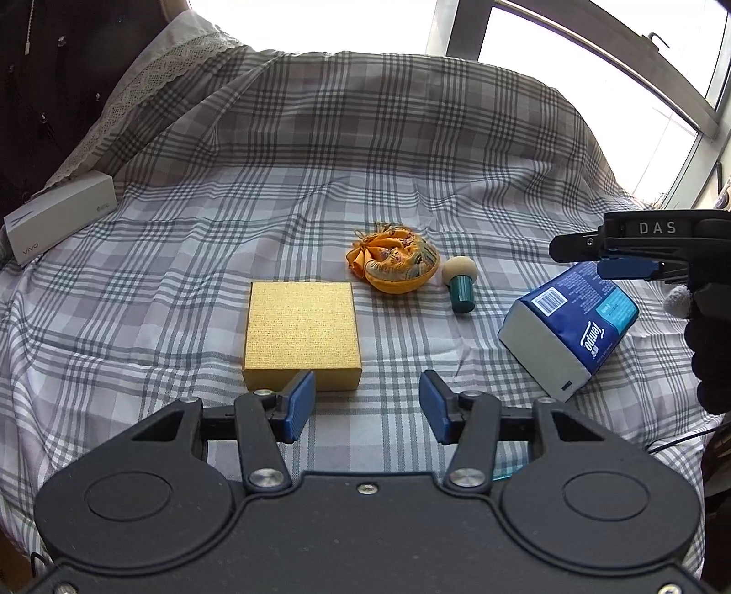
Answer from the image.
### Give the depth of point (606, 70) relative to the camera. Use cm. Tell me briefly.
61.7 centimeters.

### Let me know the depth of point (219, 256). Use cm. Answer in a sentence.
Its depth is about 34.7 centimeters.

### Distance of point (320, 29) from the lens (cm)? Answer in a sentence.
That's 50.1 centimeters.

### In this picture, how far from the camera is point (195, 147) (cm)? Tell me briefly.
Looks like 44.3 centimeters.

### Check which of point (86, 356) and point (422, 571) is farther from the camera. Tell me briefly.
Point (86, 356), by depth.

